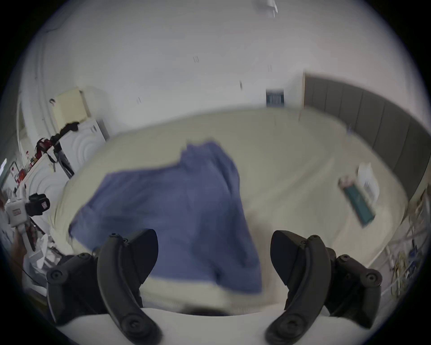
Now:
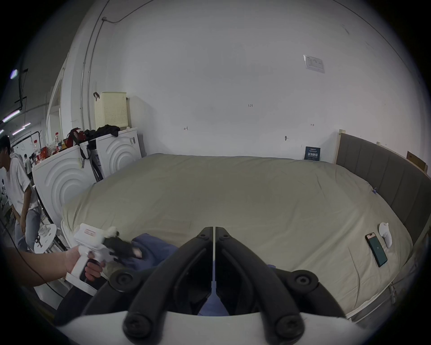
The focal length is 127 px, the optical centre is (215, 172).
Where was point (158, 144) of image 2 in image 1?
[117, 123]
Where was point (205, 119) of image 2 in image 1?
[153, 85]
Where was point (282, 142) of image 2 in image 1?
[238, 90]
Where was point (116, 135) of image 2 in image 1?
[76, 130]
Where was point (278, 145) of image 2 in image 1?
[234, 93]
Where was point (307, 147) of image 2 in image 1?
[268, 90]
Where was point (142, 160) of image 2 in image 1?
[106, 144]
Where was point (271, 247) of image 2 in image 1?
[196, 193]
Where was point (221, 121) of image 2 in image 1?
[169, 82]
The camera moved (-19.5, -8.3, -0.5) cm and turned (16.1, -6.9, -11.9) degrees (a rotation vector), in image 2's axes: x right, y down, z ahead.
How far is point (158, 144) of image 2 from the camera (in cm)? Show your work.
In image 1: (117, 123)
Lens distortion: too large to triangulate
Estimated depth: about 138.0 cm
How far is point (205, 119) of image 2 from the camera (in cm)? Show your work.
In image 1: (153, 85)
Lens distortion: too large to triangulate
Estimated depth: about 115.0 cm
